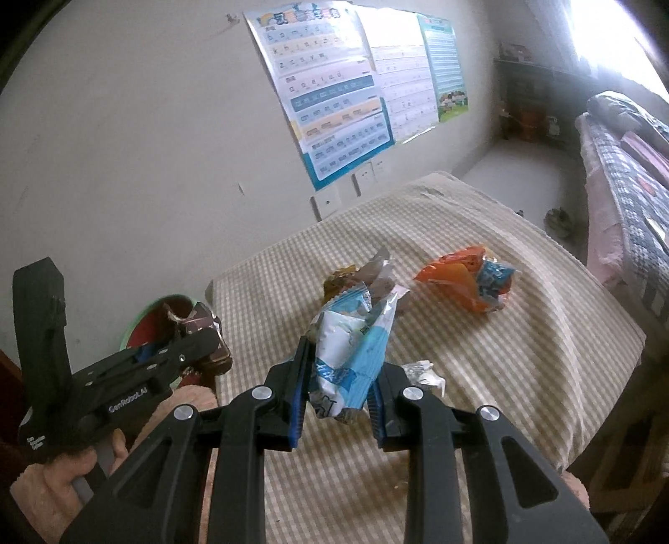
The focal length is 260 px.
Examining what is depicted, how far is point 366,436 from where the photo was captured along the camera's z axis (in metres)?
0.219

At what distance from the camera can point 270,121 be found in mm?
540

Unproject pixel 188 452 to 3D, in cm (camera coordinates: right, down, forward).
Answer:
(-4.0, 4.8, 5.1)

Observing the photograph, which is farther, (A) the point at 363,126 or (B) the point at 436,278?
(A) the point at 363,126

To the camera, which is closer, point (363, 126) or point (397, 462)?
point (397, 462)

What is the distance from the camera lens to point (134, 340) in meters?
0.412

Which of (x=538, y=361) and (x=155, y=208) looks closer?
(x=538, y=361)

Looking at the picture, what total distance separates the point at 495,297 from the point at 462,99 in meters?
1.411

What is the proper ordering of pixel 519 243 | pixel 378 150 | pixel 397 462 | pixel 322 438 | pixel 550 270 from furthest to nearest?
pixel 378 150, pixel 519 243, pixel 550 270, pixel 322 438, pixel 397 462

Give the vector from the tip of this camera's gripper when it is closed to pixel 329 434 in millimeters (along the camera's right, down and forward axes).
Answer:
(-5, 121, 100)

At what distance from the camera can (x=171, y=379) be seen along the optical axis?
12.2 centimetres

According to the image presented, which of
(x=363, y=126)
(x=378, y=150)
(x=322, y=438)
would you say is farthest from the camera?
(x=378, y=150)

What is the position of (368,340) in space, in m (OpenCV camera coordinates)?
(0.013, 0.023, 0.096)

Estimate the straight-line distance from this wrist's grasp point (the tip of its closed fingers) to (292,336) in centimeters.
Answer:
21.1

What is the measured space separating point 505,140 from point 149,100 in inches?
92.74

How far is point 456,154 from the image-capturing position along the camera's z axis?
118.5 centimetres

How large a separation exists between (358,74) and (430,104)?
461 mm

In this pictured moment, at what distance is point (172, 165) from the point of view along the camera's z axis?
1.437 feet

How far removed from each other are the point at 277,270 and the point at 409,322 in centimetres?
24.1

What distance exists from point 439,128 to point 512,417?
1.230 meters

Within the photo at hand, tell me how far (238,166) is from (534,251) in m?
0.633

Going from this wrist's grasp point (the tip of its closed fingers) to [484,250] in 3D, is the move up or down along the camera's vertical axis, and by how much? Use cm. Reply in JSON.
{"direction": "up", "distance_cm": 7.2}

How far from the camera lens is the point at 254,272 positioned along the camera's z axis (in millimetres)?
446

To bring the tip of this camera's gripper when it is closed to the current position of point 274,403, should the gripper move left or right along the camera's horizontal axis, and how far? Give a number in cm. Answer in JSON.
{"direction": "left", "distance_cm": 2.0}

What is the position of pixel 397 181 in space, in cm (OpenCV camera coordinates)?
(25.2, -39.4, 94.5)

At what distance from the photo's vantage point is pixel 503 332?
24.4 cm

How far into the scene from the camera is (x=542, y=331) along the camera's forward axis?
220 mm
